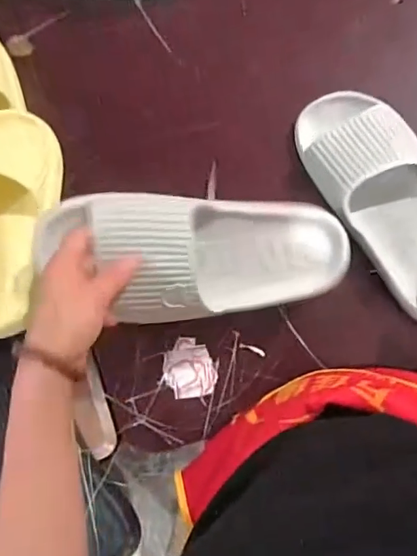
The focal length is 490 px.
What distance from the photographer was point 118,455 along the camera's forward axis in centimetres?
53.5

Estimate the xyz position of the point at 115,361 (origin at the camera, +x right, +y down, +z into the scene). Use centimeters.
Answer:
(-10.2, 9.4, 54.8)

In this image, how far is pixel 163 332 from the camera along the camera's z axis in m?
0.544

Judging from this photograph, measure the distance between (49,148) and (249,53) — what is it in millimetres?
255

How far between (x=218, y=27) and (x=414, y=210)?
0.309 metres

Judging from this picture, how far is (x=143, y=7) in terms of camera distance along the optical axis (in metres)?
0.602

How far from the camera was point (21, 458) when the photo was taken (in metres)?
0.336

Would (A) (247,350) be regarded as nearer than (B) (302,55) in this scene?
Yes

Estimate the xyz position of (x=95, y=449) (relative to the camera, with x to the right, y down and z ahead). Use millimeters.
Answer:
(-122, 187, 529)

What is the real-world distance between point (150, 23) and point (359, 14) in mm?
242

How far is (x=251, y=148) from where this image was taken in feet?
1.919

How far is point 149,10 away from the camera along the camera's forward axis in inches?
23.71

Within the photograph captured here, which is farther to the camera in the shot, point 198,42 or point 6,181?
point 198,42

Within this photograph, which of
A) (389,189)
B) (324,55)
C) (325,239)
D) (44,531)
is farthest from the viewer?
(324,55)

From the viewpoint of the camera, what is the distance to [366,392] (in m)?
0.351

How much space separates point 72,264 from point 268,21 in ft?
1.288

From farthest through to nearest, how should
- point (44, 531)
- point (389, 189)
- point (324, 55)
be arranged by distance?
point (324, 55)
point (389, 189)
point (44, 531)

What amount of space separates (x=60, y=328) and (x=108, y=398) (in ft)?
0.774

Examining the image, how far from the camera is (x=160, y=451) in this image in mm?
525

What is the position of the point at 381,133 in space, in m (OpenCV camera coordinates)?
(0.176, -0.145, 0.498)

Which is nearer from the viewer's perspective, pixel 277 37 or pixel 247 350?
pixel 247 350

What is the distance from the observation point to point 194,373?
1.759 ft

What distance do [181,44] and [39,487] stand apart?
0.498 m
